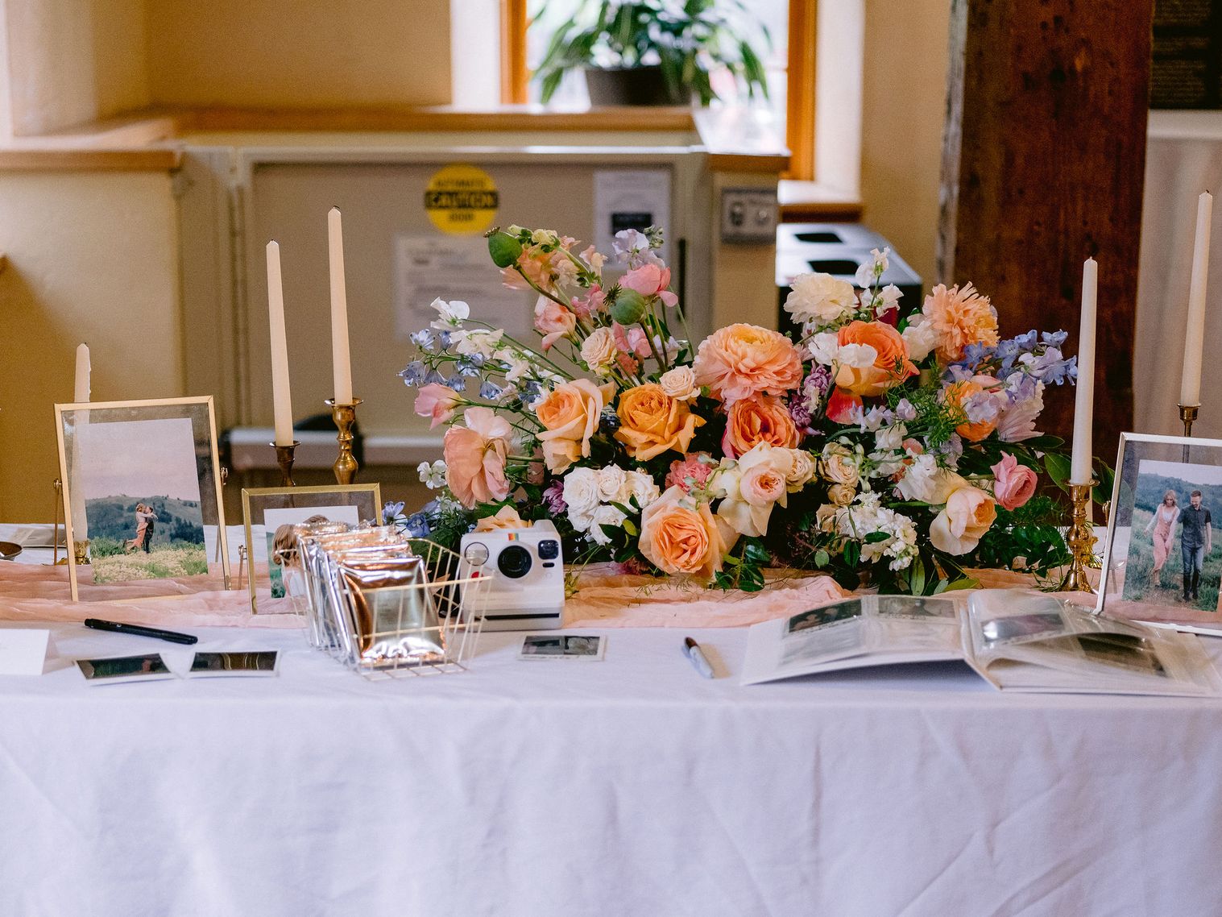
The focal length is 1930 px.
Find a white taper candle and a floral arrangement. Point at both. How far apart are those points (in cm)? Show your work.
White taper candle: pixel (1084, 378), depth ≈ 231.3 cm
Floral arrangement: pixel (743, 427), depth ≈ 233.4 cm
Gap in the image plane ≈ 41.0 cm
Depth gap = 233.4 - 231.3 = 2.1 cm
Straight-line distance = √(gap in the image plane² + depth gap²) = √(41.0² + 2.1²) = 41.1 cm
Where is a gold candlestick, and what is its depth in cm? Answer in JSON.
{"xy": [1079, 541], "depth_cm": 237.6}
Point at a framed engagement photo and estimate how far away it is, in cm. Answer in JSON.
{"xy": [141, 498], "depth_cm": 233.2}
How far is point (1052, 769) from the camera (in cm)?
201.6
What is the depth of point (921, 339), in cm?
238.1
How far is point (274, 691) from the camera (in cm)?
206.3
